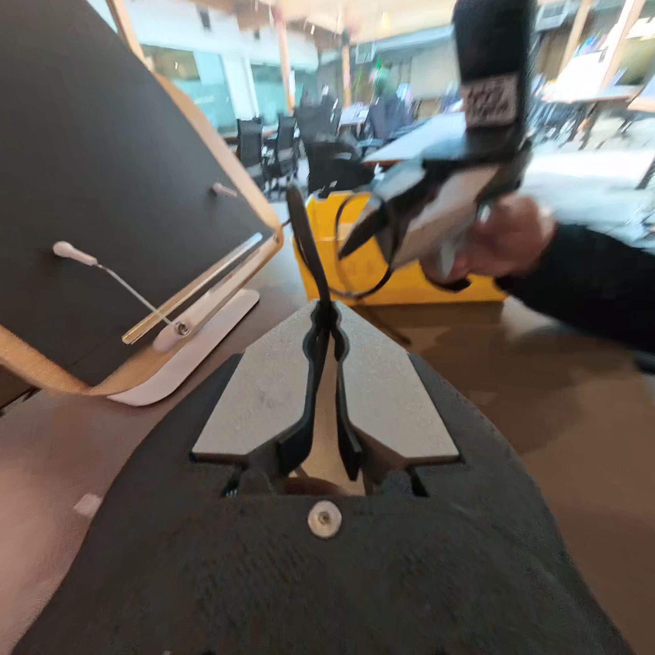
Operator: Which is farther out, the spot at x=29, y=411 or the spot at x=165, y=35?
Robot: the spot at x=165, y=35
Operator: Compute the depth of the spot at x=644, y=225 in camera coordinates. Don't use digits.
Robot: two hundred nineteen centimetres
Operator: depth of the spot at x=137, y=428
Don't use digits.
Robot: twenty-six centimetres
Operator: What distance is the spot at x=8, y=448 from the camera at? Don't use digits.
Robot: twenty-six centimetres
Operator: Find the depth of the spot at x=217, y=423. Don't use digits.
Robot: seven centimetres
Operator: Guess how far the spot at x=601, y=161 is from the lens. Don't use digits.
Robot: three hundred ninety-eight centimetres
Operator: So how far is the spot at x=217, y=423 from the spot at x=29, y=411? Don't use digits.
Robot: thirty-six centimetres
